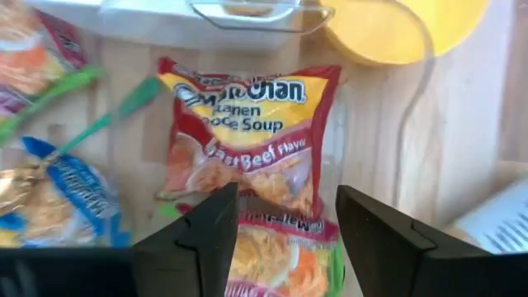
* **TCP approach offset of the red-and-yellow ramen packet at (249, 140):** 6.9 centimeters
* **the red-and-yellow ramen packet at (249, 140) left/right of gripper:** Left
